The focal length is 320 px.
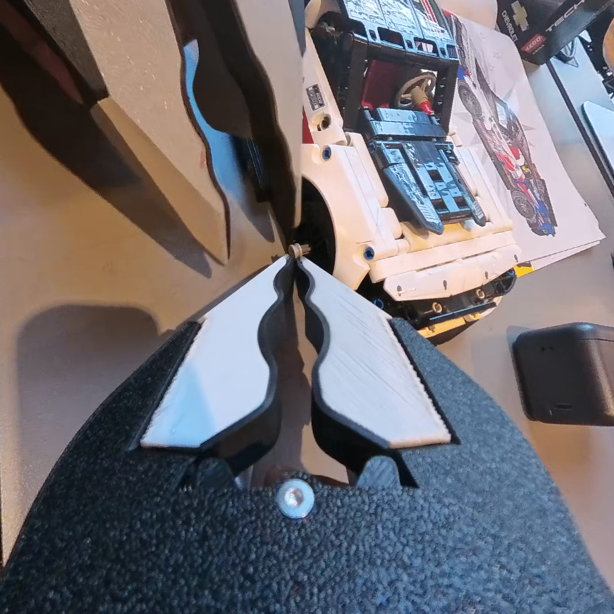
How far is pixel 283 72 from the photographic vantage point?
0.113 meters

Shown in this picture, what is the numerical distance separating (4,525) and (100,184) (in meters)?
0.131

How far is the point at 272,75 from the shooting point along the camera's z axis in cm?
11.0

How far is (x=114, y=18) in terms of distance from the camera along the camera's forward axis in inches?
2.96

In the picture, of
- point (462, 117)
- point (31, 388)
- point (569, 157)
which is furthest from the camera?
point (569, 157)

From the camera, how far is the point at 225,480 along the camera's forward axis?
2.30 inches

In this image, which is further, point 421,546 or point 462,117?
point 462,117

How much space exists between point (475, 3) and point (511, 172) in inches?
7.81

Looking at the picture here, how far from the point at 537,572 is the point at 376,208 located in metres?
0.122

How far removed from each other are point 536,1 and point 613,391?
17.43 inches

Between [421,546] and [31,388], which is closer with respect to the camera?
[421,546]

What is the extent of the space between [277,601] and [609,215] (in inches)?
19.98

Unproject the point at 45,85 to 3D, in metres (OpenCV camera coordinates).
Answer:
(-0.122, -0.104, 0.141)

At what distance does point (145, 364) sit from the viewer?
81 mm

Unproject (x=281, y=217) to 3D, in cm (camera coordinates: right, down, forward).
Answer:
(-1.2, -4.2, 14.6)

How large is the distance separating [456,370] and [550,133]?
0.438m

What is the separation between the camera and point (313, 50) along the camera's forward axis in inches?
5.81

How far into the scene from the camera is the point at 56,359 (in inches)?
4.67

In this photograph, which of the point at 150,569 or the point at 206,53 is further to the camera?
the point at 206,53

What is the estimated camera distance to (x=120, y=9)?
0.248 ft

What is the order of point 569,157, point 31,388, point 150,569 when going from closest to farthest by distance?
point 150,569
point 31,388
point 569,157

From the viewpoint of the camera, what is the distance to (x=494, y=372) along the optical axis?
22.1cm

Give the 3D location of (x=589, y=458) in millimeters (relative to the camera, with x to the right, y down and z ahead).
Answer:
(199, 106, 239)
